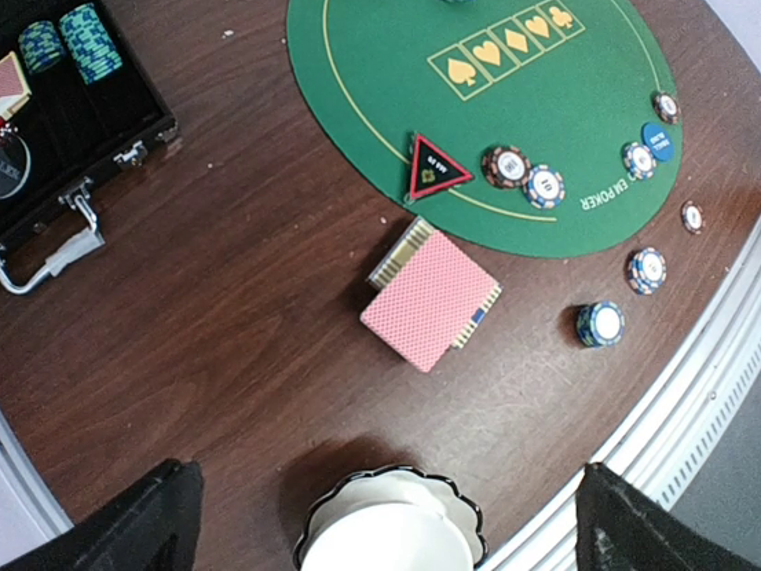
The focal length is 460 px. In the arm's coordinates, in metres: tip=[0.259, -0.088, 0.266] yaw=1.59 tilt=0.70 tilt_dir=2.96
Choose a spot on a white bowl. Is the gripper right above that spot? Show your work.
White bowl: pixel (390, 537)
Going straight down, the gripper lands at: (327, 407)
Error right in the picture ≈ 0.036 m
Error up in the picture ≈ -0.081 m
Picture right, in the arm's axes = (cos(yaw), sin(yaw)) = (cos(1.59), sin(1.59)) = (-0.019, 1.000)
Picture up, in the arm's axes = (-sin(yaw), cos(yaw)) = (-1.000, -0.019)
Move = error right × picture right + error up × picture up = 0.036 × (-0.019, 1.000) + (-0.081) × (-1.000, -0.019) = (0.080, 0.038) m
New position = tip + move = (0.259, -0.088) + (0.080, 0.038) = (0.339, -0.050) m
Distance to move = √(0.080² + 0.038²) = 0.089 m
Lined up (within 0.02 m)? 0.089 ≥ 0.02, so no
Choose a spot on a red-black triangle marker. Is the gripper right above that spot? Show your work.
Red-black triangle marker: pixel (436, 172)
Going straight down, the gripper lands at: (327, 407)
Error right in the picture ≈ 0.087 m
Error up in the picture ≈ 0.193 m
Picture right, in the arm's axes = (cos(yaw), sin(yaw)) = (cos(1.59), sin(1.59)) = (-0.019, 1.000)
Picture up, in the arm's axes = (-sin(yaw), cos(yaw)) = (-1.000, -0.019)
Move = error right × picture right + error up × picture up = 0.087 × (-0.019, 1.000) + 0.193 × (-1.000, -0.019) = (-0.195, 0.083) m
New position = tip + move = (0.259, -0.088) + (-0.195, 0.083) = (0.064, -0.005) m
Distance to move = √((-0.195)² + 0.083²) = 0.212 m
Lined up (within 0.02 m)? 0.212 ≥ 0.02, so no
